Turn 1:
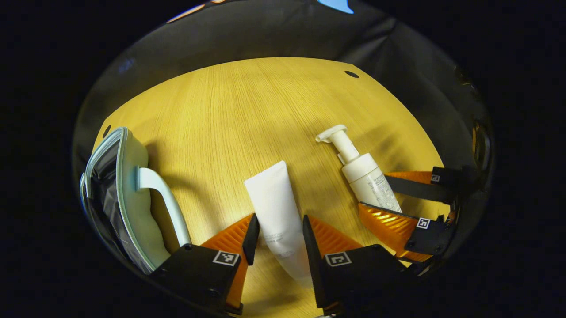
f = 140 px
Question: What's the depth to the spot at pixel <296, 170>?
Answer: Estimated at 171 mm.

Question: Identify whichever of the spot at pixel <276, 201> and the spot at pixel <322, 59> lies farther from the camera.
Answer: It would be the spot at pixel <322, 59>.

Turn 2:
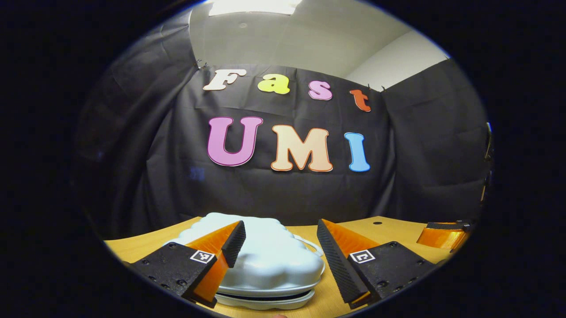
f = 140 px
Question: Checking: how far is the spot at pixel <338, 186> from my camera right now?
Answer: Depth: 758 mm.

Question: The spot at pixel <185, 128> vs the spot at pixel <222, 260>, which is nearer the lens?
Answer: That would be the spot at pixel <222, 260>.

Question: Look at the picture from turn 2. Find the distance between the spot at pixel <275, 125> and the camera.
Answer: The camera is 787 mm from the spot at pixel <275, 125>.

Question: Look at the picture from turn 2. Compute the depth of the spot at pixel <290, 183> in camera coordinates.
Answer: I'd estimate 736 mm.

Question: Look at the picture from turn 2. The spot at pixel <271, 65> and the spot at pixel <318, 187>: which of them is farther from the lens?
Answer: Looks like the spot at pixel <271, 65>.

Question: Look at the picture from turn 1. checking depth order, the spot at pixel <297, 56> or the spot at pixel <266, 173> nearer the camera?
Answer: I'd say the spot at pixel <266, 173>.

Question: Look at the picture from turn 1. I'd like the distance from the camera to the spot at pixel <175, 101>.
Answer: Looks like 220 mm.

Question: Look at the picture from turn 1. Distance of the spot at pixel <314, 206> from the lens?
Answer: That's 152 mm.

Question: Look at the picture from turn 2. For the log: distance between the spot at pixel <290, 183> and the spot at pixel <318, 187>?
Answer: Around 158 mm.

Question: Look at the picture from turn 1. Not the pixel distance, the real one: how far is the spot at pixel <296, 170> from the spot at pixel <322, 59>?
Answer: Around 526 mm.

